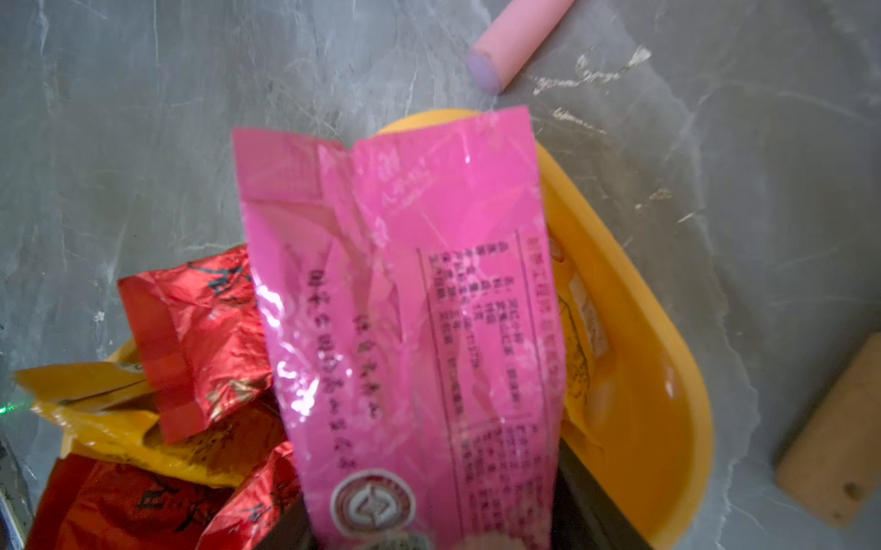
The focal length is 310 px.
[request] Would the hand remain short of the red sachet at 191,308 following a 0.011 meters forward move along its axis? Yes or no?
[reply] Yes.
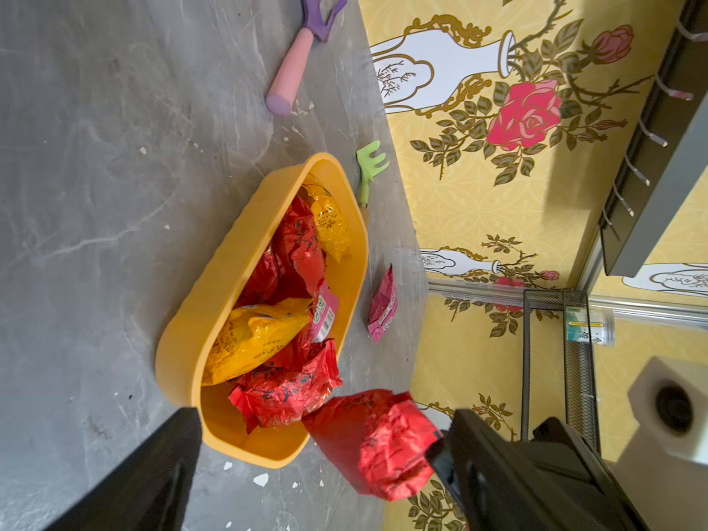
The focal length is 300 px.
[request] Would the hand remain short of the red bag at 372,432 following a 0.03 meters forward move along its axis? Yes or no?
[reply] Yes.
